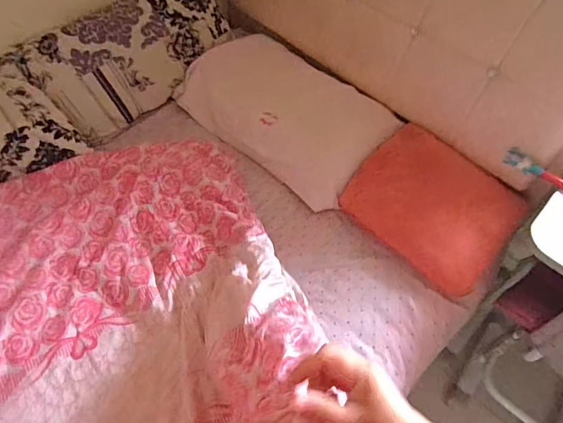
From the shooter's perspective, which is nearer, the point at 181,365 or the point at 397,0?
the point at 181,365

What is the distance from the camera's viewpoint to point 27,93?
1.052 meters

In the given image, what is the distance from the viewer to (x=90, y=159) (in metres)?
1.068

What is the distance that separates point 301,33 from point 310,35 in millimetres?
36

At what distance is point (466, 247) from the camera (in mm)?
1042

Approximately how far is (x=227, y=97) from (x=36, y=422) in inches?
35.50

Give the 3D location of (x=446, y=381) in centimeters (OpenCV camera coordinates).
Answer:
(50.5, 52.1, 134.1)

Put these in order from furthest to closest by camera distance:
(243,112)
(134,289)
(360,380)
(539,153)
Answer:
1. (243,112)
2. (539,153)
3. (134,289)
4. (360,380)

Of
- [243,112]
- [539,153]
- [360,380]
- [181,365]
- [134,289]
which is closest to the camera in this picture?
[360,380]

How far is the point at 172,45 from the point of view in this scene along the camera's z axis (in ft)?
4.043

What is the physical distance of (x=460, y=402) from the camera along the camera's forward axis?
51.95 inches

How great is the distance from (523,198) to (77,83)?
1149 millimetres

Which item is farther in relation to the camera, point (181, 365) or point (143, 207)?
point (143, 207)

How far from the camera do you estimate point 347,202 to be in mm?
1133

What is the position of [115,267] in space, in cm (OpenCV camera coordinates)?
(-36.3, 12.2, 95.2)

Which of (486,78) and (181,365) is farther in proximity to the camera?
(486,78)

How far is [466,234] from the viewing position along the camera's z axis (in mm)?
1052

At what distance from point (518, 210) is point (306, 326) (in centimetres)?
73.3

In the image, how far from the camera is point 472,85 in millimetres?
1062

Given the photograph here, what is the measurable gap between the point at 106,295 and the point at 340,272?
1.728ft

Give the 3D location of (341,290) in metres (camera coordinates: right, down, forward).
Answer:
(0.137, 0.181, 1.001)

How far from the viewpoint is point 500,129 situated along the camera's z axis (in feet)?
3.459

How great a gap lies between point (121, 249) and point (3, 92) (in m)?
0.462
